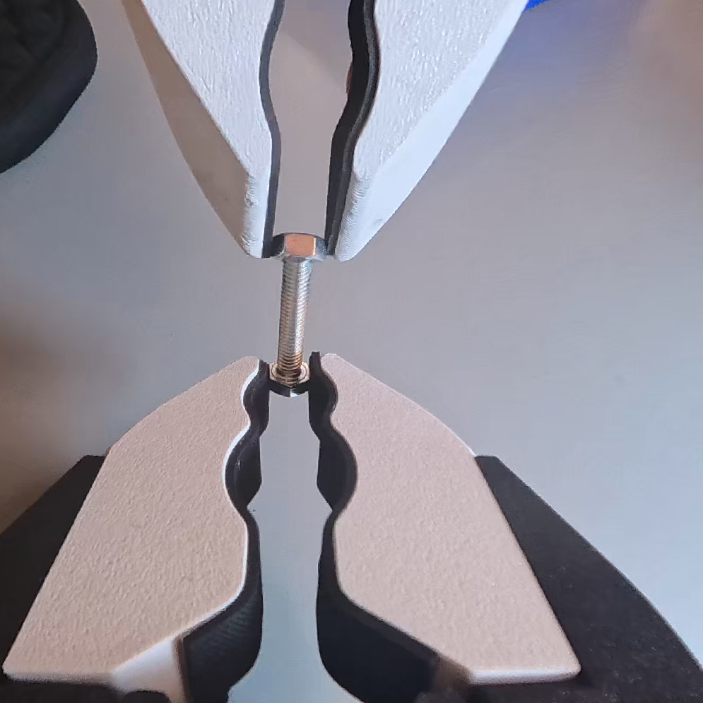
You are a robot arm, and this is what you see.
Out of the grey table at (642, 309) and the nut at (297, 246), which is closer in? Answer in a sentence.
Of the two, the grey table at (642, 309) and the nut at (297, 246), the one nearest the camera is the nut.
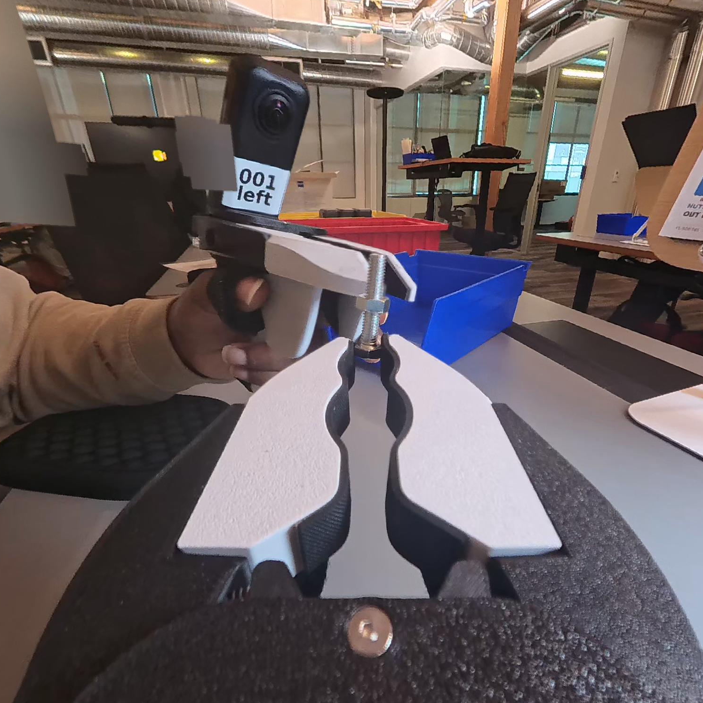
Out of the hex nut at (372, 304) and the spot at (552, 34), which is closer in? Answer in a sentence.
Of the two, the hex nut at (372, 304) and the spot at (552, 34), the one nearest the camera is the hex nut at (372, 304).
